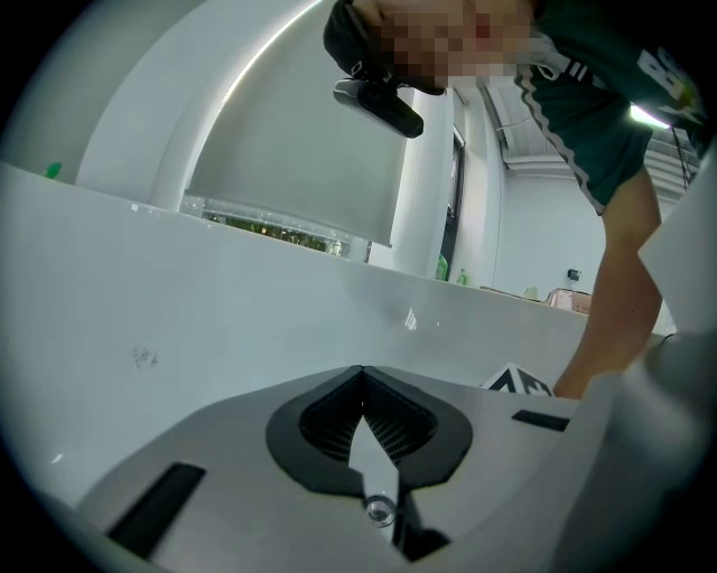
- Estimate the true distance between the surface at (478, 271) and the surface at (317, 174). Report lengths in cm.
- ~129.0 cm
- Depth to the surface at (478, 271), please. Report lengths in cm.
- ~117.3 cm
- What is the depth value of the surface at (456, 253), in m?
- ~1.274 m
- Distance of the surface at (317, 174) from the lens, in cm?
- ~50.5 cm
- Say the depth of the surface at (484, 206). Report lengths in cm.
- ~110.1 cm
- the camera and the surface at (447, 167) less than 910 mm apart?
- yes
